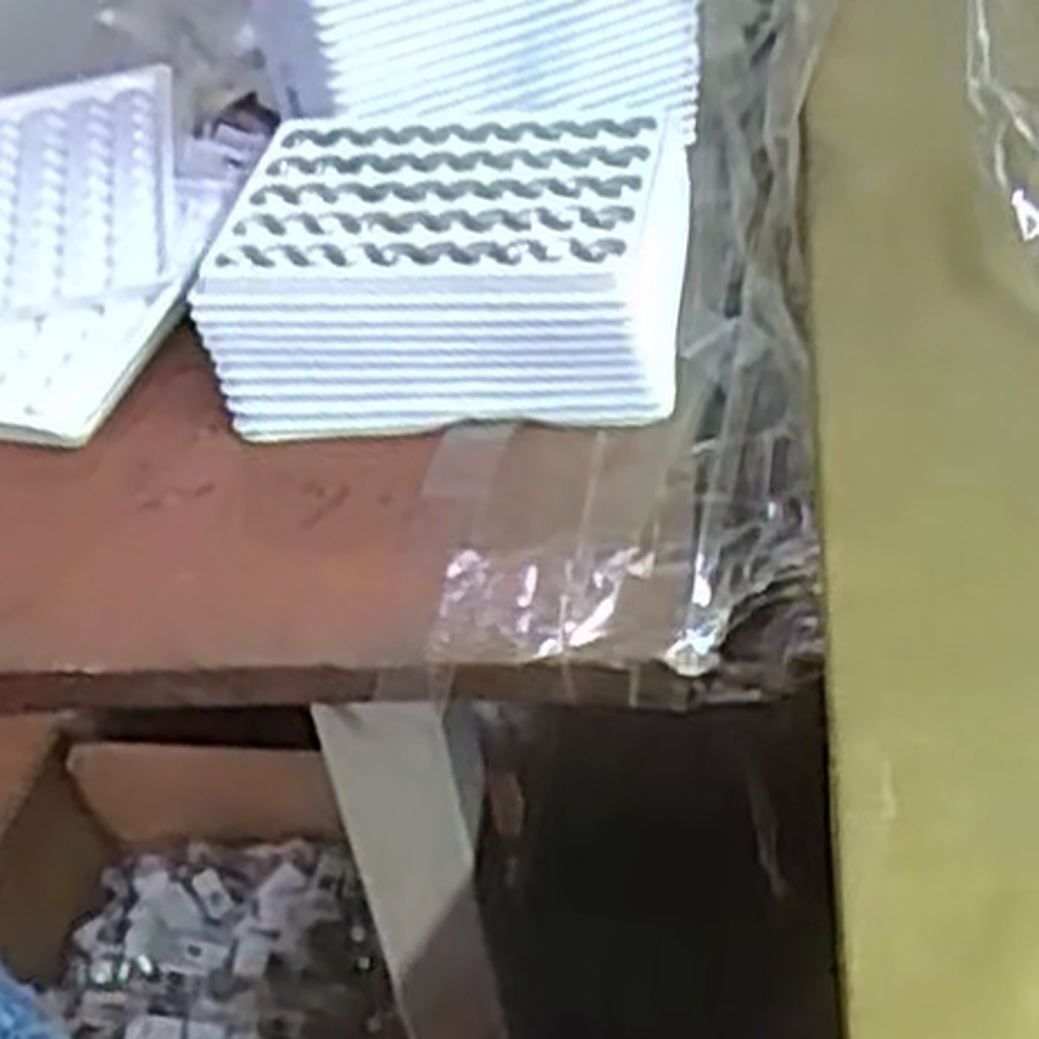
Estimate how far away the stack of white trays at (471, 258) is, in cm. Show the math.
Edges: (195, 280), (686, 267)
Physical span ≈ 14.6 cm
Span in the image = √((686 - 195)² + (280 - 267)²) = 491 px
Focal length ≈ 1750 px
Depth = focal length · physical span / span in the image = 1750 · 14.6 / 491 = 52.0 cm
